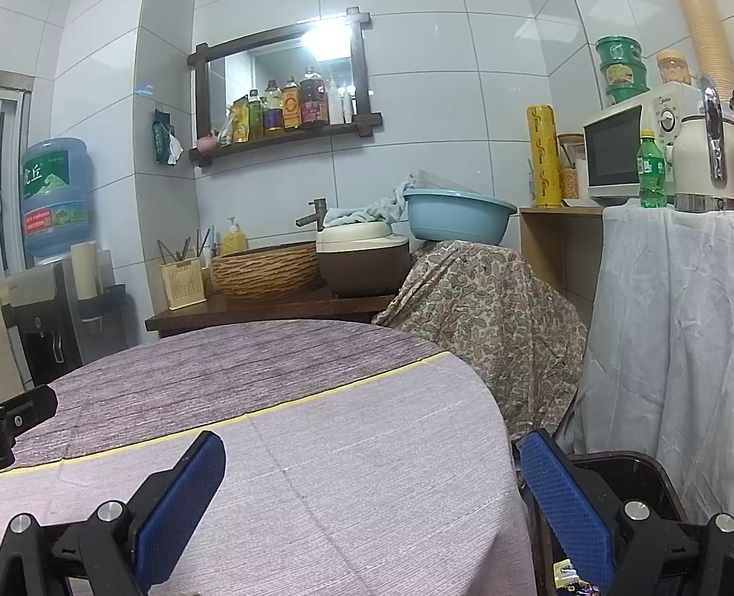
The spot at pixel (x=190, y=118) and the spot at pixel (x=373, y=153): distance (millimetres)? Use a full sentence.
The distance separating the spot at pixel (x=190, y=118) and the spot at pixel (x=373, y=153) is roughly 805 mm.
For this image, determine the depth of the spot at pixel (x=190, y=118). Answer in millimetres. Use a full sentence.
The spot at pixel (x=190, y=118) appears at a camera distance of 1318 mm.
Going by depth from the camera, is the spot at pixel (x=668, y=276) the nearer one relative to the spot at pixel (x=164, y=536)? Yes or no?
No
